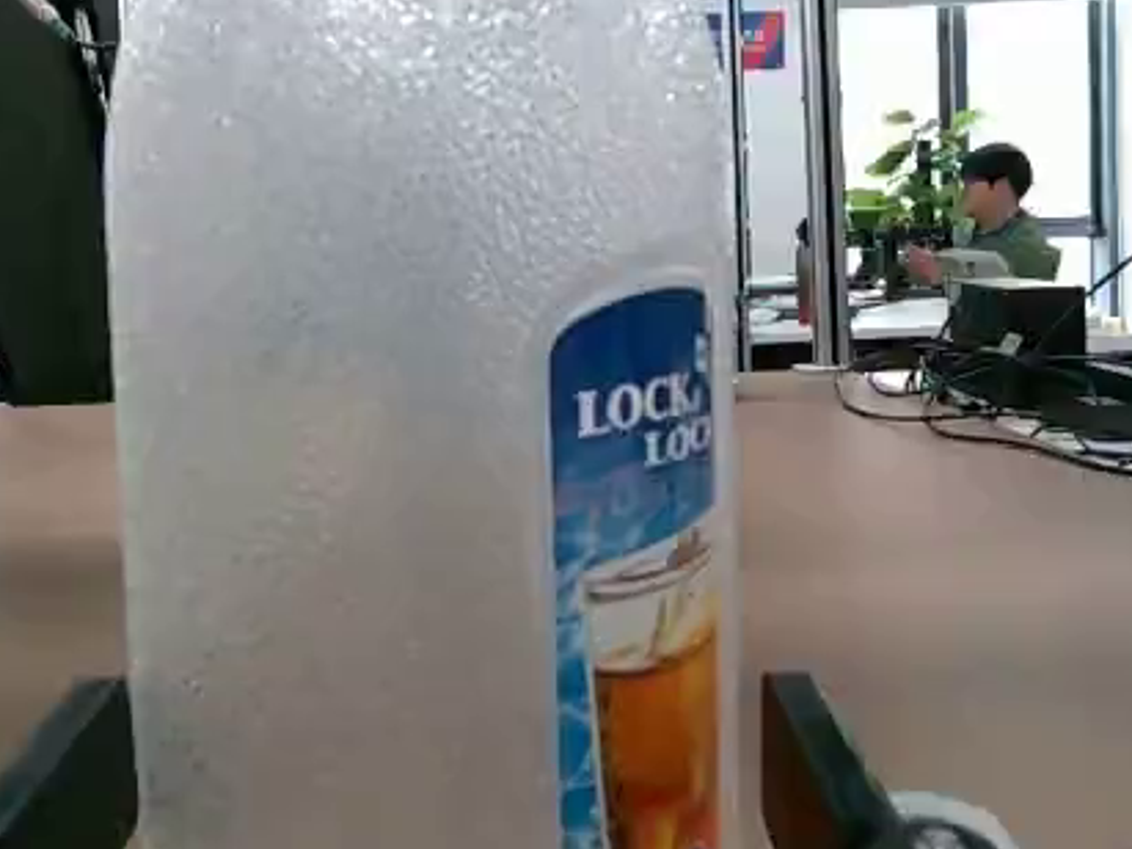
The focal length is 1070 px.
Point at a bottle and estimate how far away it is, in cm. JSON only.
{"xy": [422, 161], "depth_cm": 11.6}
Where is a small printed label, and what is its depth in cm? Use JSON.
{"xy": [632, 367], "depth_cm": 12.5}
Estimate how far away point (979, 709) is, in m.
0.40
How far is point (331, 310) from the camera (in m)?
0.12
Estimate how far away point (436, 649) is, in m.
0.12
